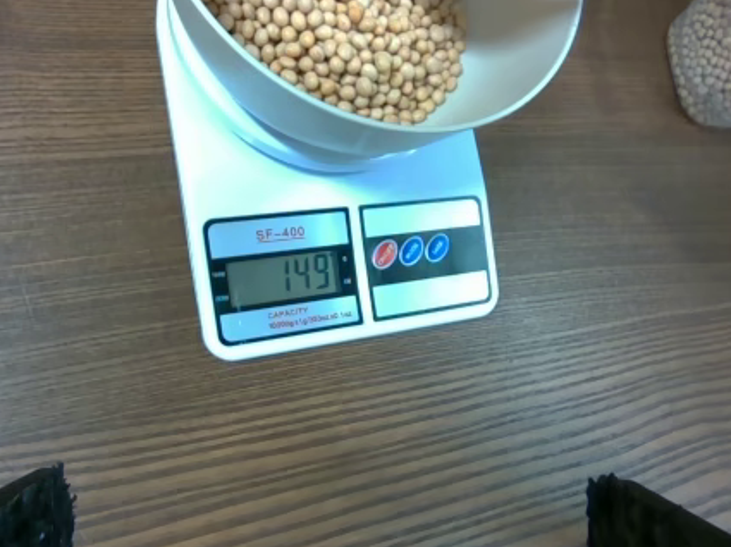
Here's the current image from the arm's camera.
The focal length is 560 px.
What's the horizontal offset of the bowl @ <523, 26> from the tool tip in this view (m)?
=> Right 0.078 m.
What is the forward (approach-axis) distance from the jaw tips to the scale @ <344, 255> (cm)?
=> About 17.6 cm.
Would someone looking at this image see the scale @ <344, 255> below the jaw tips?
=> No.
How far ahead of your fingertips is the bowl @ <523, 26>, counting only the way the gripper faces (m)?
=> About 0.198 m.
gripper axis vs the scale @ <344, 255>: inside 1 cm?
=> No.
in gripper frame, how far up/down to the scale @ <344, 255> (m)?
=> Down 0.022 m.
